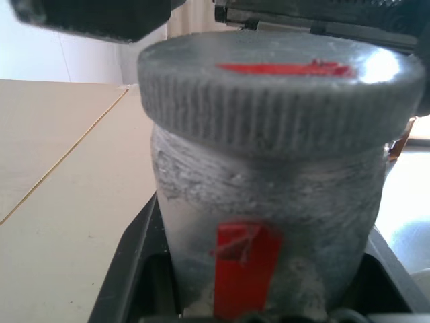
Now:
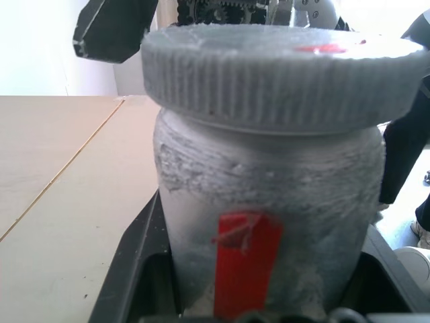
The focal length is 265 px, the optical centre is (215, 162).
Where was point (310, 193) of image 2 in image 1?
moved
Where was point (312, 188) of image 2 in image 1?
moved
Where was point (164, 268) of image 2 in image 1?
on the gripper
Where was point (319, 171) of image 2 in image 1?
moved
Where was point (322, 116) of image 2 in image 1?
moved
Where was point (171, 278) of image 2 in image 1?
on the gripper
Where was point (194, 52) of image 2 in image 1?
moved
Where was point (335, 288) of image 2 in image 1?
on the gripper
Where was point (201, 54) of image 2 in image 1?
moved
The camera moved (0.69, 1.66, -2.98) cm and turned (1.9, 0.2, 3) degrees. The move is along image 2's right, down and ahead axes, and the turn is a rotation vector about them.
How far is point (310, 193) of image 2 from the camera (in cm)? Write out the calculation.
Match in image 1: it moved, so can't triangulate
Depth ≈ 5.8 cm
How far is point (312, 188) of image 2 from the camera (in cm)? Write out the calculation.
Match in image 1: it moved, so can't triangulate
Depth ≈ 5.8 cm
